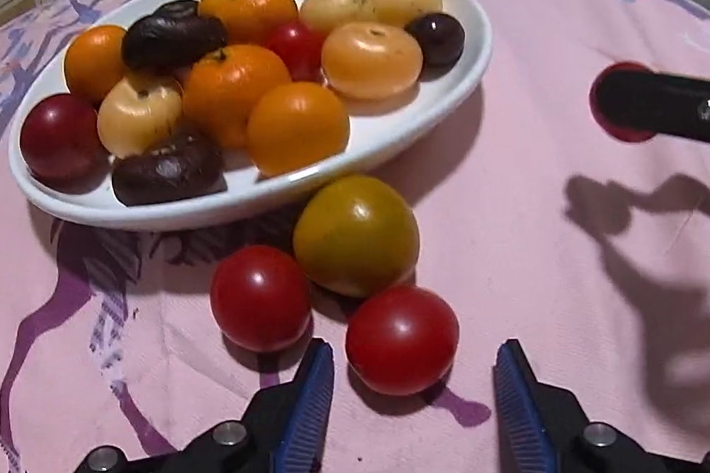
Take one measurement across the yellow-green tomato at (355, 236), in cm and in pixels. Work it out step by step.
Physical size ≈ 3.6 cm
Opposite edges: (298, 262), (412, 212)
Apparent size = sqrt((412 - 298)^2 + (262 - 212)^2) = 124 px
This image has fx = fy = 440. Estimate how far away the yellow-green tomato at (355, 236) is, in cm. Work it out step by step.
Distance = focal length * physical size / apparent size = 440 * 3.6 / 124 = 12.8 cm
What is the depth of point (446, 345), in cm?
11.2
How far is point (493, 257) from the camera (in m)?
0.15
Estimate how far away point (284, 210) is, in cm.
15.7
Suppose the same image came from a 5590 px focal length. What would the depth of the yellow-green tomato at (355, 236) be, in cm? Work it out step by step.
Distance = focal length * physical size / apparent size = 5590 * 3.6 / 124 = 162.3 cm
